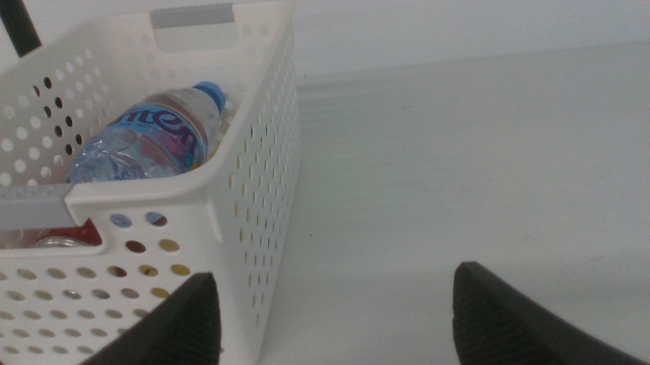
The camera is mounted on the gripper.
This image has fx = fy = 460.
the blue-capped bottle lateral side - Left
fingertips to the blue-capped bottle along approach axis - 19.3 centimetres
